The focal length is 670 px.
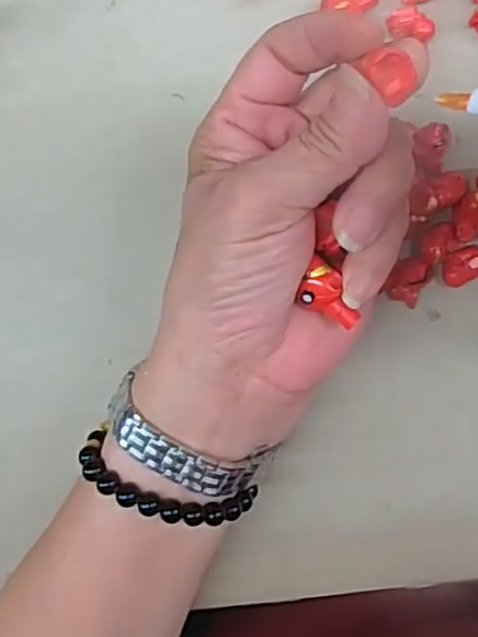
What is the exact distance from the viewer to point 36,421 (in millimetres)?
309

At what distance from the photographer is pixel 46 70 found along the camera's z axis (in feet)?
0.979

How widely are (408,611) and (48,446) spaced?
171 millimetres

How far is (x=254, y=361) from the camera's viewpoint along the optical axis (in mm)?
220

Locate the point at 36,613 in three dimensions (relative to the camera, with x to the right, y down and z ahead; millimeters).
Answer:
(-74, 107, 266)

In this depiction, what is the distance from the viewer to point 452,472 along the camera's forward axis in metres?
0.287

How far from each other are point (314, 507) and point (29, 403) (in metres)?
0.134

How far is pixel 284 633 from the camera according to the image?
0.319 m

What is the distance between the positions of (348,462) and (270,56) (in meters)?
0.172

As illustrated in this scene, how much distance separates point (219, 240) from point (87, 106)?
0.133 metres

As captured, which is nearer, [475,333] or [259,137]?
[259,137]

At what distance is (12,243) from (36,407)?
2.92 inches

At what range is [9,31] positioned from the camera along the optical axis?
0.984ft

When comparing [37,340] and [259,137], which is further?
[37,340]

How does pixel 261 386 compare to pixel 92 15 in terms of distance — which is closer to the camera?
pixel 261 386

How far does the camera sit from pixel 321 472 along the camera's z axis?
294mm

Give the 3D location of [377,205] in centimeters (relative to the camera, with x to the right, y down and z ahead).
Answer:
(4.4, -3.6, 20.6)

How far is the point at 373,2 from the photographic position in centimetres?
27.4

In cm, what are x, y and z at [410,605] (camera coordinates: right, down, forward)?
(7.6, 12.3, 30.0)

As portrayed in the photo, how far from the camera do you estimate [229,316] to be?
8.20 inches

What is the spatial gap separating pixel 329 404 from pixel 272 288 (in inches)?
3.95
